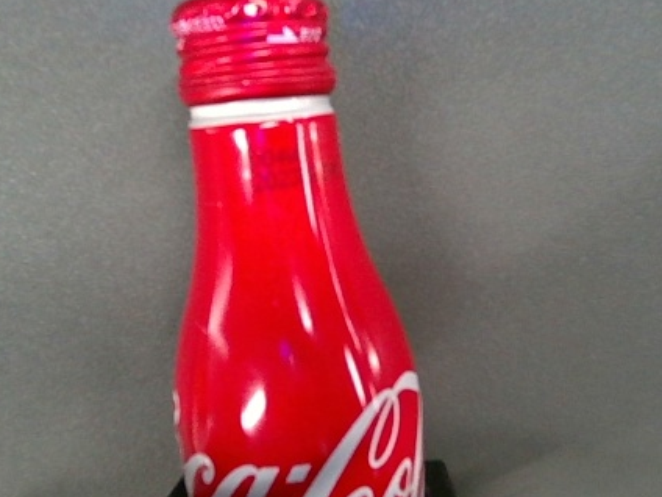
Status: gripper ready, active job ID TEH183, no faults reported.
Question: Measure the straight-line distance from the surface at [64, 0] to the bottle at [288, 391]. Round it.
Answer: 10 centimeters

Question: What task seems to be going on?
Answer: The robot seems to be picking up or handling a drink container.

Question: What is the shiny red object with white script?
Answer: A Coca-Cola bottle

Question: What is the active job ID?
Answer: TEH183

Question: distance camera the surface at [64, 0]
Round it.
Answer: 13 centimeters

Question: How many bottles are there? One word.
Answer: One

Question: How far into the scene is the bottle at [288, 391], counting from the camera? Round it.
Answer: 10 centimeters

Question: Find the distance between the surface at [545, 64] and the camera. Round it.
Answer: 14 centimeters

